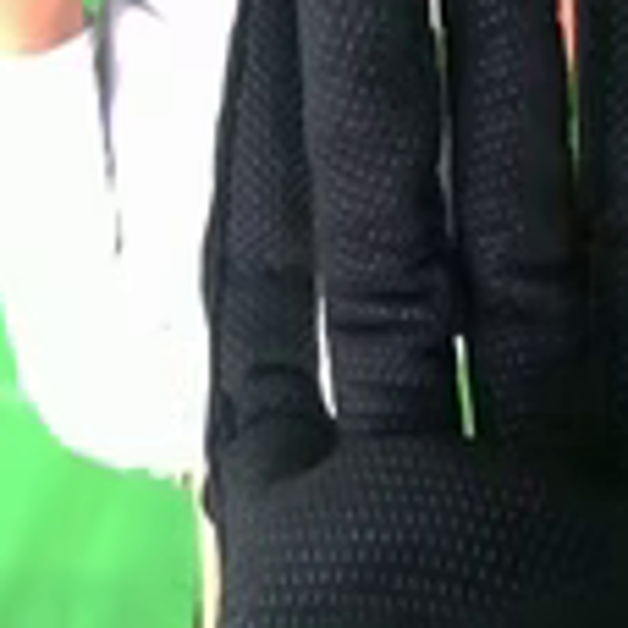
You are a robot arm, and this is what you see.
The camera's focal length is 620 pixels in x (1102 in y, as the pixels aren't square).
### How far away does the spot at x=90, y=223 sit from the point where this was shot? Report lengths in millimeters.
About 546 mm

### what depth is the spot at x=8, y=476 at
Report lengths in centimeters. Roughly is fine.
About 114 cm

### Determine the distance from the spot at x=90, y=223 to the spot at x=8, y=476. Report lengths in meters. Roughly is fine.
About 0.70 m

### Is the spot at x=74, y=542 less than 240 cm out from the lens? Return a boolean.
True

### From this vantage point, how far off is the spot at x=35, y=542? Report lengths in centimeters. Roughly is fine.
About 117 cm

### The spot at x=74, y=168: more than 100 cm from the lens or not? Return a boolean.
False

